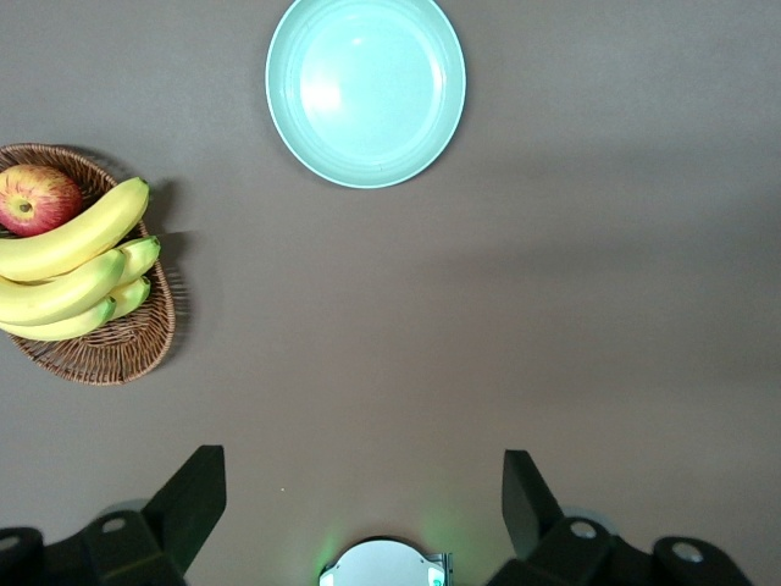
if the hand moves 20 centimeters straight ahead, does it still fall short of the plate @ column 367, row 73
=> Yes.
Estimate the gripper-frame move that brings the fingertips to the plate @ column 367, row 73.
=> Left: 1.7 centimeters / up: 26.3 centimeters / forward: 34.3 centimeters.
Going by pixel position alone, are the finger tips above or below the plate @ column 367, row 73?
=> Below.
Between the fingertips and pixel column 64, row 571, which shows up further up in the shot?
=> The fingertips.
